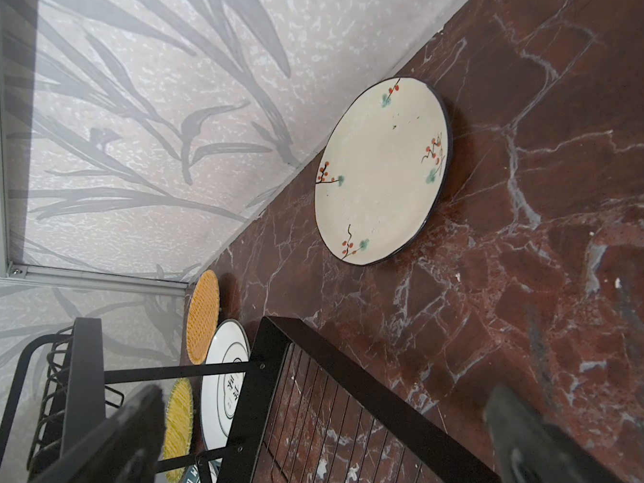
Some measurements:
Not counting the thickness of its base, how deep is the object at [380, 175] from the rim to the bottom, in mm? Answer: 13
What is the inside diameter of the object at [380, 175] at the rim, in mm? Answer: 180
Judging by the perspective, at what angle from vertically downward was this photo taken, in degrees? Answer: 54
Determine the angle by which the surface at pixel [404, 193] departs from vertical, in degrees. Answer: 85
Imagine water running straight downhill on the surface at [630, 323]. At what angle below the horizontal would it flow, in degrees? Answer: 0
